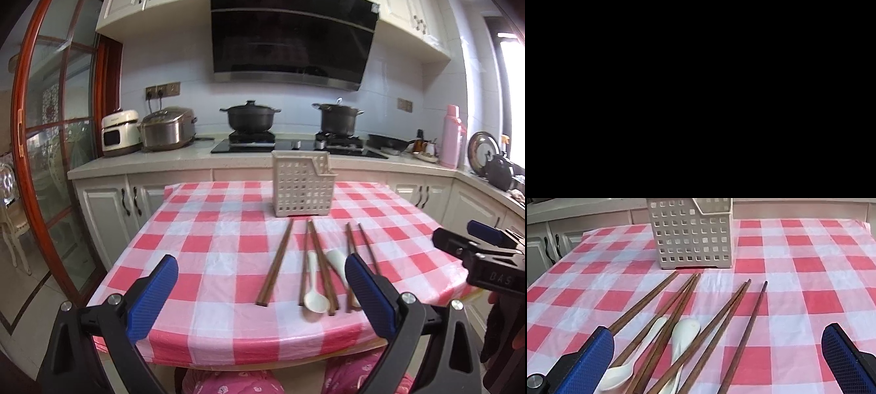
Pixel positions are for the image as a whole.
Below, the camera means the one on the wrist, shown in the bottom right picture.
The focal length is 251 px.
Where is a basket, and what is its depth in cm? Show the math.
Position in the image: (693, 234)
Edges: (651, 226), (733, 224)
Apparent size = √((733 - 651)² + (226 - 224)²) = 82 px
Real size ≈ 14.7 cm
Depth = focal length · real size / apparent size = 251 · 14.7 / 82 = 45.0 cm
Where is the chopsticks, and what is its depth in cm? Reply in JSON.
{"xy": [666, 340], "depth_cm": 30.7}
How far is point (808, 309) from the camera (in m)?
0.34
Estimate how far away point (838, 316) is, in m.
0.32
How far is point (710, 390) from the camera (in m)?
0.24
